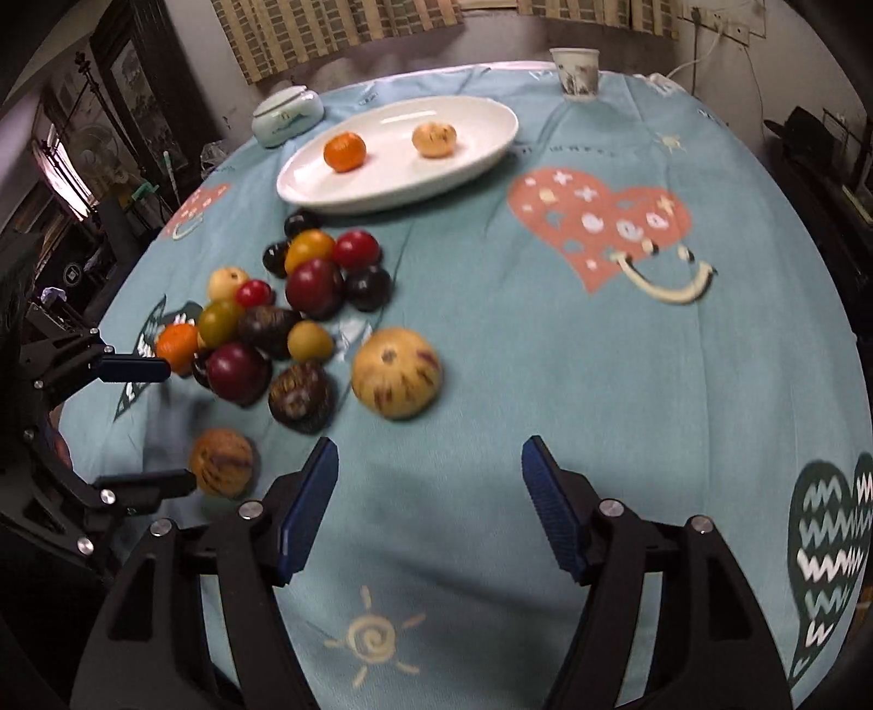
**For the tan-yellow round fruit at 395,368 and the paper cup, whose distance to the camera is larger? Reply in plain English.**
That would be the paper cup.

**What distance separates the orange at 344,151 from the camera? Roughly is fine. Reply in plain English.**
The orange at 344,151 sits about 0.29 meters away.

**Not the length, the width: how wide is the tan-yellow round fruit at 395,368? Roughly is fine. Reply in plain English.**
My estimate is 0.04 meters.

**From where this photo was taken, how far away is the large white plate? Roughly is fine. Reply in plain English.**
Somewhere near 0.29 meters.

